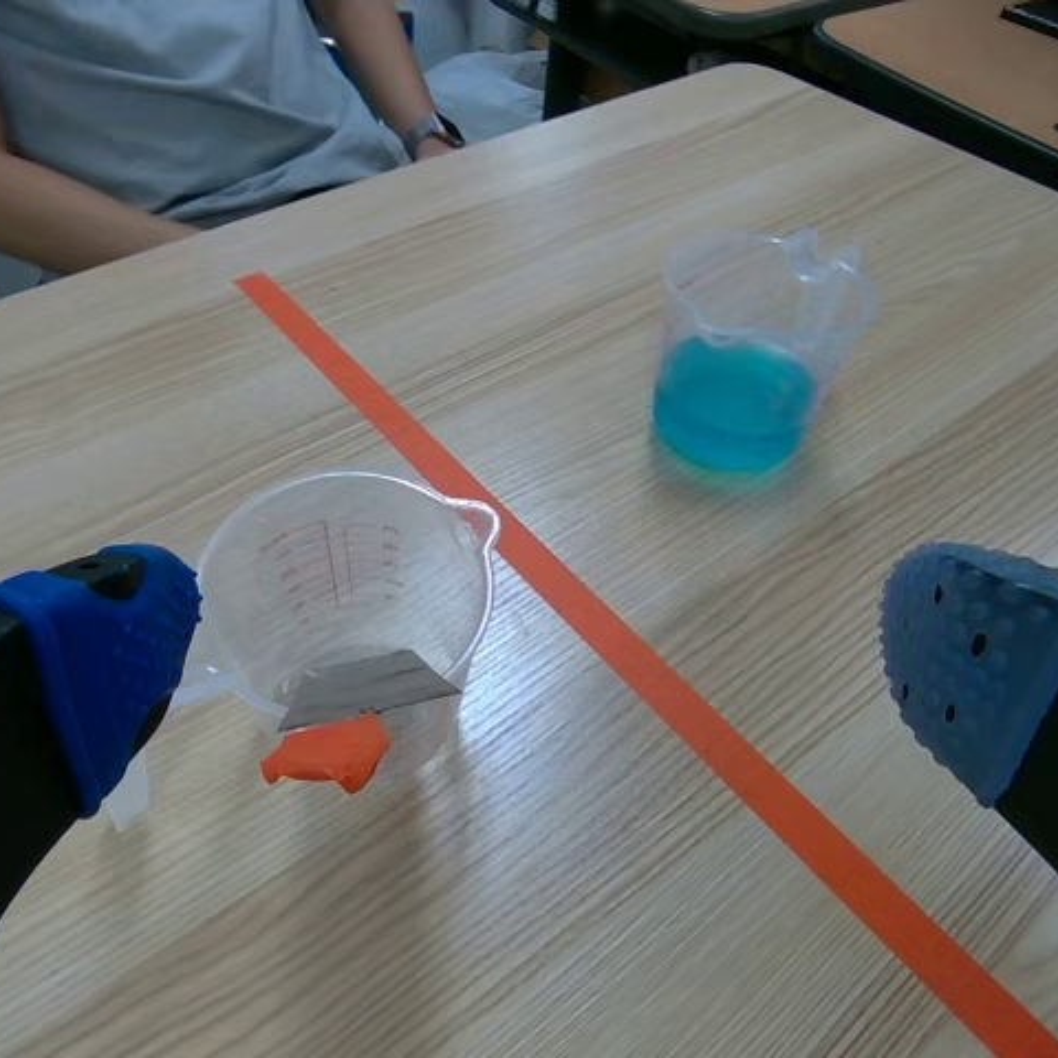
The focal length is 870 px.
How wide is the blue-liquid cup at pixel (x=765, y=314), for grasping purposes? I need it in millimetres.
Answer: 78
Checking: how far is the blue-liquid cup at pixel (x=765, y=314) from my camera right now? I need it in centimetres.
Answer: 43.6
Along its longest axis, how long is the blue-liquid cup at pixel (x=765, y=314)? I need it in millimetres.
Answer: 113
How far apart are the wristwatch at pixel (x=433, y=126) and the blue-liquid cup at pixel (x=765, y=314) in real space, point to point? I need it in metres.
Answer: 0.647
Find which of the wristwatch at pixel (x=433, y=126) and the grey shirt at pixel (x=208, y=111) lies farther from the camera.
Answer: wristwatch
